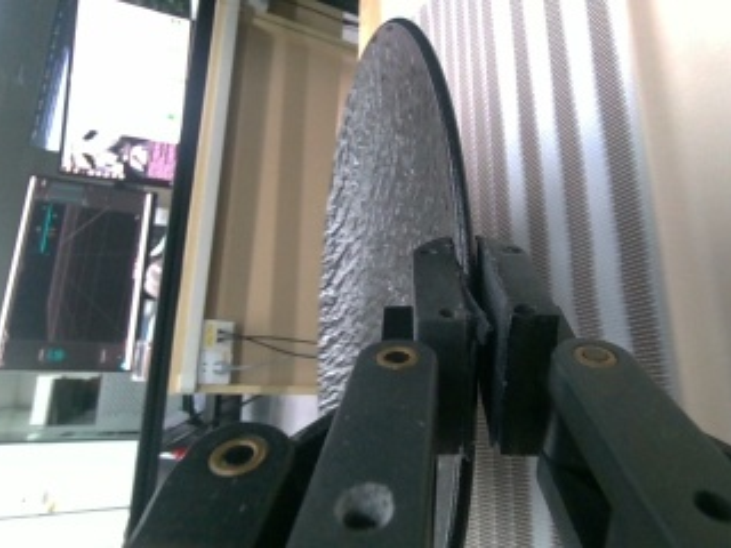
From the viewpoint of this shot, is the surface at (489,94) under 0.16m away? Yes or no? No
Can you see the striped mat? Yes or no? Yes
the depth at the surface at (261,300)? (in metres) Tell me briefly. The surface at (261,300) is at a depth of 1.40m.
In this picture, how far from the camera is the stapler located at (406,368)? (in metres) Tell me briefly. No stapler in view, so I can't say.
